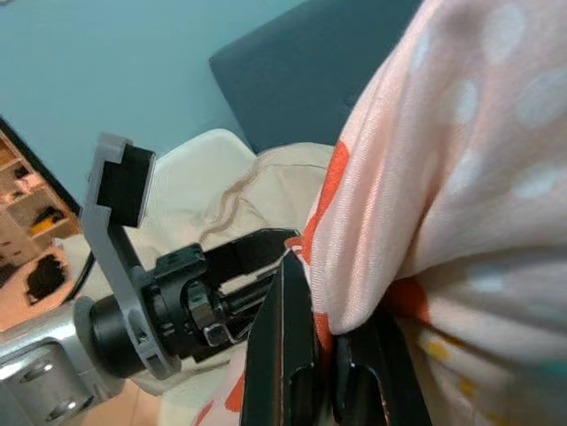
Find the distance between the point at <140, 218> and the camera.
Approx. 162 millimeters
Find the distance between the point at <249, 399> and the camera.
Approx. 63 millimeters
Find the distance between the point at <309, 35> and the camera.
Approx. 820 millimeters
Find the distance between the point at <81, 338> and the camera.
Approx. 163 millimeters
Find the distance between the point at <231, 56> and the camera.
Approx. 826 millimeters
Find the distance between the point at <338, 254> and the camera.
Approx. 64 millimeters
